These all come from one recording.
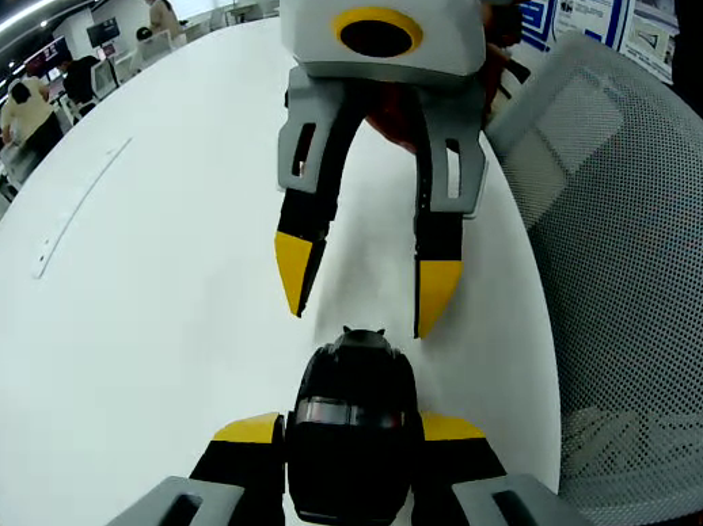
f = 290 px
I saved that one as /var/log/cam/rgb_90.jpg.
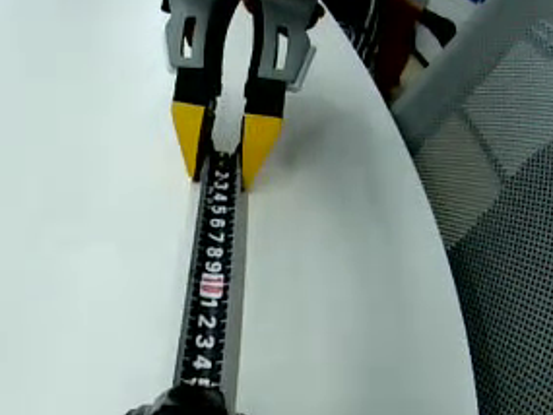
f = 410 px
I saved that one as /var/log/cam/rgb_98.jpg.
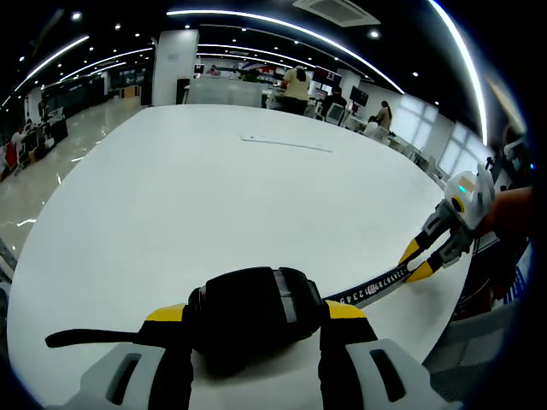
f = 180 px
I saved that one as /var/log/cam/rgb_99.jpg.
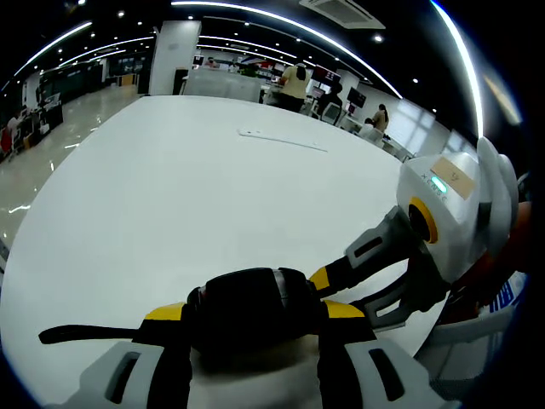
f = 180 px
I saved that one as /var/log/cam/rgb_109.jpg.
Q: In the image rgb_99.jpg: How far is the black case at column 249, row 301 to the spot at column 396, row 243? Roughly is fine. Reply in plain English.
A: ~30 centimeters
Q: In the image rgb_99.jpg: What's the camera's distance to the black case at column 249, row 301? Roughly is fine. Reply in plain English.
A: The camera is 8 centimeters from the black case at column 249, row 301.
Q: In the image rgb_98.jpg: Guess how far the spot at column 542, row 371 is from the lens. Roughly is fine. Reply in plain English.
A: Close to 19 centimeters.
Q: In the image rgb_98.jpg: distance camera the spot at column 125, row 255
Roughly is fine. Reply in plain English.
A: 21 centimeters.
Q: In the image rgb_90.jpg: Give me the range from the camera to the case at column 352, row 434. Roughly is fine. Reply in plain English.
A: It's about 7 centimeters away.
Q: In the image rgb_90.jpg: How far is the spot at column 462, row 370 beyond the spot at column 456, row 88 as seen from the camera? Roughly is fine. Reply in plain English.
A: Around 7 centimeters, I think.
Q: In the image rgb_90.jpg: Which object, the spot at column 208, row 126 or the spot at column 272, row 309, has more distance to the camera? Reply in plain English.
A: It's the spot at column 208, row 126.
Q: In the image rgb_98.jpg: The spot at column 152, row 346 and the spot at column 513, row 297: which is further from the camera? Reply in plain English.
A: The spot at column 513, row 297.
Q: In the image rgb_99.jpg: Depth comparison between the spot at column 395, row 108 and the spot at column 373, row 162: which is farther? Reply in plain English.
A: The spot at column 395, row 108 is deeper.
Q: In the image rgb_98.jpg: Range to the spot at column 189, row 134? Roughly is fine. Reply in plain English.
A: About 25 centimeters from the camera.
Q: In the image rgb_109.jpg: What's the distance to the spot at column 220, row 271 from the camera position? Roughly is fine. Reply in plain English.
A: Its depth is about 17 centimeters.
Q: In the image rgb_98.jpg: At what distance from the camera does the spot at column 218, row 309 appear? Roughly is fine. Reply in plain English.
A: It's about 19 centimeters away.
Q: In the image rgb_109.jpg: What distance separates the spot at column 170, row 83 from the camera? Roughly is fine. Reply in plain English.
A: Depth: 344 centimeters.
